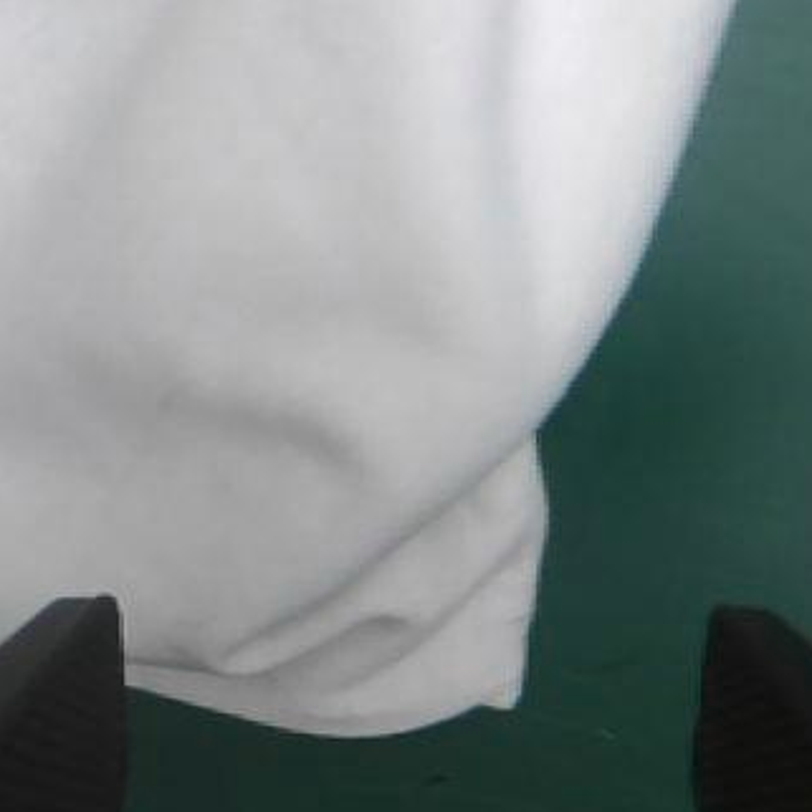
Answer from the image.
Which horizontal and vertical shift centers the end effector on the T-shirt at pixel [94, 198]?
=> 42 millimeters left, 35 millimeters up.
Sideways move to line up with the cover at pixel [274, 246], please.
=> 18 millimeters left.
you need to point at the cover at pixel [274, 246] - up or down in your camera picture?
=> Up.
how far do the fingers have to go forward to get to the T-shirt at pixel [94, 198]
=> About 60 millimeters.
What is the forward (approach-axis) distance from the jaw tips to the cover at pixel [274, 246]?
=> About 55 millimeters.
